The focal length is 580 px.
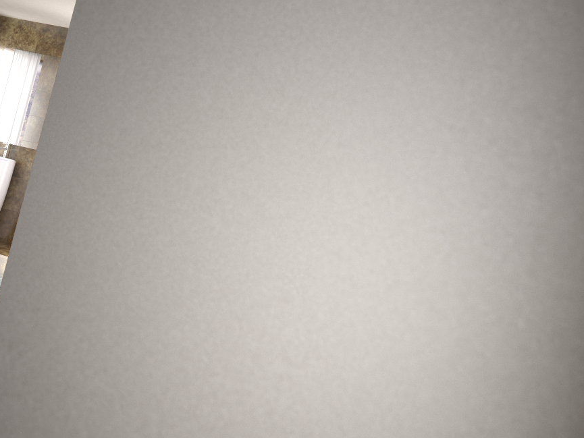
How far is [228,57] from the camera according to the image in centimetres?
225

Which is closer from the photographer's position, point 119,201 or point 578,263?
point 578,263

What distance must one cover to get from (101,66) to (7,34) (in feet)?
16.7

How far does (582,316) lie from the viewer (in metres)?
2.13

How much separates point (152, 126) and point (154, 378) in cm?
96

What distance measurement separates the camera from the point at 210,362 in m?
2.32

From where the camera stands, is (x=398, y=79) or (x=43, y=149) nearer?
(x=398, y=79)

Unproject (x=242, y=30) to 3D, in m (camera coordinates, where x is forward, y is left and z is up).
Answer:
(2.24, 0.20, 0.75)

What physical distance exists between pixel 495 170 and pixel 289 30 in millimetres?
934

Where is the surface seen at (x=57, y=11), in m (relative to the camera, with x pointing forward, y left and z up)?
(5.49, 2.35, 2.05)

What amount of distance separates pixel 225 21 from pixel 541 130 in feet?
4.15

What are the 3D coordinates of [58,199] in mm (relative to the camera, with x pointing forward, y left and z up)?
(2379, 948, 79)

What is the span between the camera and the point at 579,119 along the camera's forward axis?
2.09m

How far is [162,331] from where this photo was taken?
7.68 ft

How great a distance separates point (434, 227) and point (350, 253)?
32 centimetres

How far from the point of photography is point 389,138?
7.18ft

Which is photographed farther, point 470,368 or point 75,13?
point 75,13

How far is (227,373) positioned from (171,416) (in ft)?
0.87

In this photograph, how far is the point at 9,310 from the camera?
243 cm

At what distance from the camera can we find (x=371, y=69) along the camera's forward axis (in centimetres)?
218

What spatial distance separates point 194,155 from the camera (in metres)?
2.29
